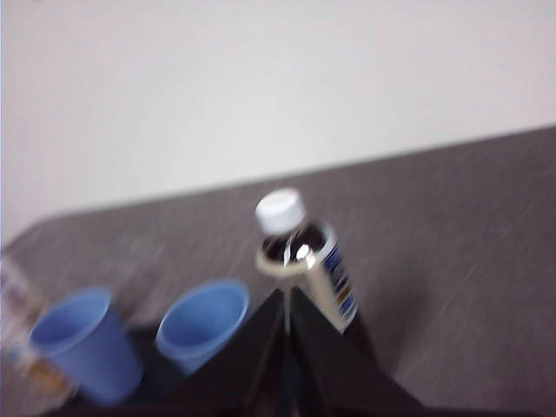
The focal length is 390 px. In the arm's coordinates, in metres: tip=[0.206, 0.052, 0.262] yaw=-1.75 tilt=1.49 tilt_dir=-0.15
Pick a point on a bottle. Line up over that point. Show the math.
Bottle: at (298, 254)
Where the gripper would land: below the image
Offset right in the image ≈ -0.013 m
Offset up in the image ≈ 0.127 m
Image right, in the arm's axes = (cos(yaw), sin(yaw)) = (cos(-1.75), sin(-1.75)) = (-0.178, -0.984)
Image up, in the arm's axes = (-sin(yaw), cos(yaw)) = (0.984, -0.178)
Move = offset right · image right + offset up · image up = -0.013 · (-0.178, -0.984) + 0.127 · (0.984, -0.178) = (0.127, -0.010) m
Target = tip + move = (0.206, 0.052) + (0.127, -0.010) = (0.333, 0.042) m
Length of the move = √(0.127² + (-0.010)²) = 0.127 m
Lined up before the move (within 0.02 m)? 0.127 ≥ 0.02, so no
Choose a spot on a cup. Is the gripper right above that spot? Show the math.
Cup: at (97, 342)
Where the gripper would land: below the image
Offset right in the image ≈ -0.238 m
Offset up in the image ≈ 0.188 m
Image right, in the arm's axes = (cos(yaw), sin(yaw)) = (cos(-1.75), sin(-1.75)) = (-0.178, -0.984)
Image up, in the arm's axes = (-sin(yaw), cos(yaw)) = (0.984, -0.178)
Move = offset right · image right + offset up · image up = -0.238 · (-0.178, -0.984) + 0.188 · (0.984, -0.178) = (0.227, 0.201) m
Target = tip + move = (0.206, 0.052) + (0.227, 0.201) = (0.433, 0.253) m
Length of the move = √(0.227² + 0.201²) = 0.303 m
Lined up (within 0.02 m)? 0.303 ≥ 0.02, so no
